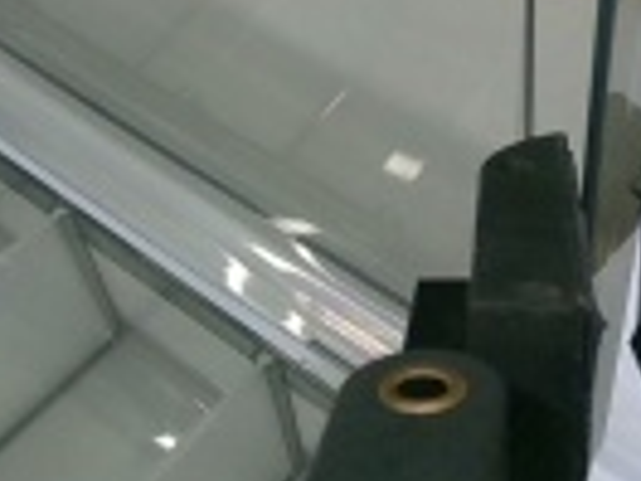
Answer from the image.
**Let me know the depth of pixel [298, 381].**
It's 0.177 meters away.

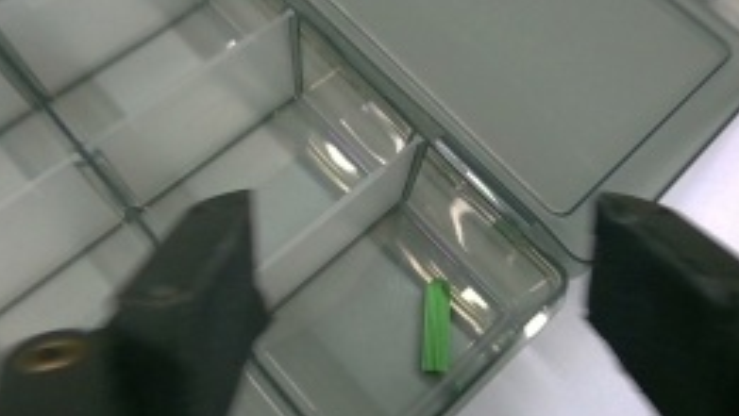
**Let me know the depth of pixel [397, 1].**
It's 0.205 meters away.

